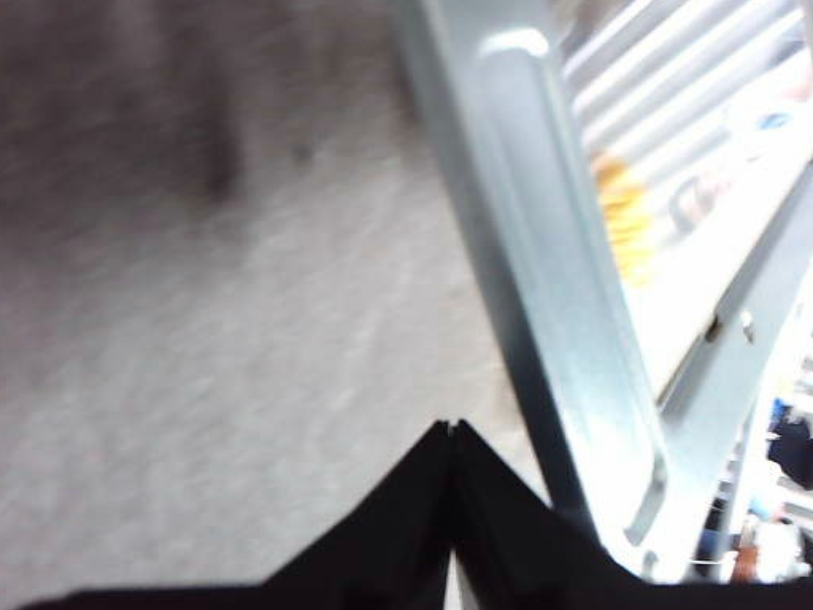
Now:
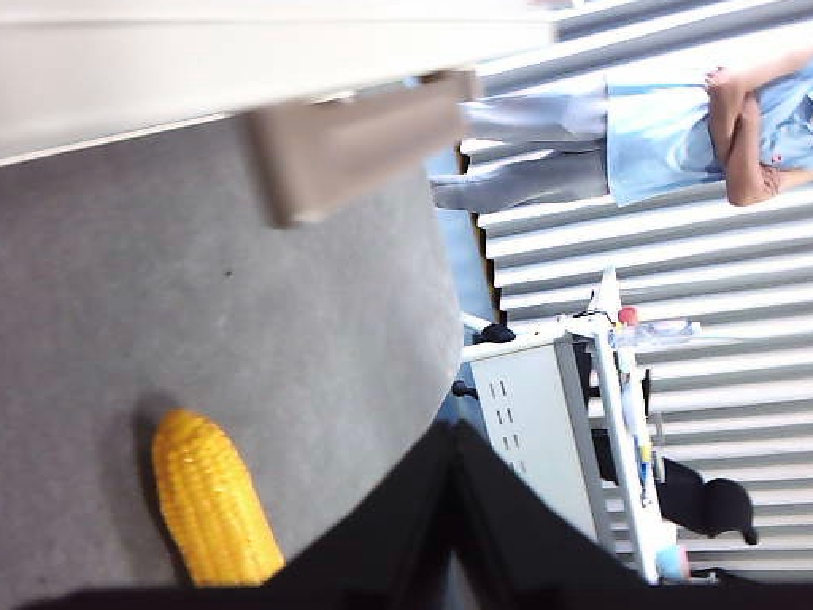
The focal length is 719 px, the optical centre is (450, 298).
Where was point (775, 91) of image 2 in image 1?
out of view
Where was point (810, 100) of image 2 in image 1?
out of view
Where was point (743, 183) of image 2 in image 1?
out of view
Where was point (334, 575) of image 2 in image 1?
on the gripper
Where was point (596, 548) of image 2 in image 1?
on the gripper
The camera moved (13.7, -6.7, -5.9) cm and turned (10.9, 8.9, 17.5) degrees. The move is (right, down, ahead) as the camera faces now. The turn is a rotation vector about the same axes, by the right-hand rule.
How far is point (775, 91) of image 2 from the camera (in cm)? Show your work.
In image 1: out of view, so can't triangulate
Depth by eye ≈ 180.6 cm
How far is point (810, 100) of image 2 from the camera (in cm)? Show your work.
In image 1: out of view, so can't triangulate
Depth by eye ≈ 179.7 cm
